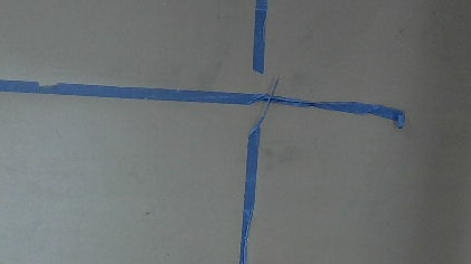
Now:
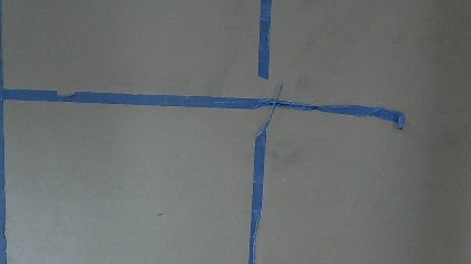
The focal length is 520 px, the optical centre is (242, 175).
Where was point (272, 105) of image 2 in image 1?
[267, 101]
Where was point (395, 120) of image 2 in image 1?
[395, 118]
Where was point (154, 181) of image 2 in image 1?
[142, 179]
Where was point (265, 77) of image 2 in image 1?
[260, 71]
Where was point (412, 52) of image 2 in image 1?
[414, 47]
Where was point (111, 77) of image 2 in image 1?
[96, 68]
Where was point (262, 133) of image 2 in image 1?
[255, 130]
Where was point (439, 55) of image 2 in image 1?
[442, 51]
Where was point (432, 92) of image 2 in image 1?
[434, 89]
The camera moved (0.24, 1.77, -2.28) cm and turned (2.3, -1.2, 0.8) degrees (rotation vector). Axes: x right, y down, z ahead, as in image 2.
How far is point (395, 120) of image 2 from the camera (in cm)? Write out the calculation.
Same point in image 1: (395, 118)
Lens distortion: small
Without the rotation = (395, 118) rotated by (-2.3, 1.2, -0.8) degrees = (406, 137)
Parallax in y = 137 - 120 = 17 px
Pixels from centre = 137 - 175 = -38 px
Depth = (focal length · move down - pixels from centre · move ahead) / parallax = (520 · 1.77 - (-38) · (-2.28)) / 17 = (920.4 - 86.64) / 17 = 833.76 / 17 = 49.0 cm
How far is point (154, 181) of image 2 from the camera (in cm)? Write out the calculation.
Same point in image 1: (142, 179)
Lens distortion: small
Without the rotation = (142, 179) rotated by (-2.3, 1.2, -0.8) degrees = (153, 201)
Parallax in y = 201 - 181 = 20 px
Pixels from centre = 201 - 175 = 26 px
Depth = (focal length · move down - pixels from centre · move ahead) / parallax = (520 · 1.77 - 26 · (-2.28)) / 20 = (920.4 - (-59.28)) / 20 = 979.68 / 20 = 49.0 cm
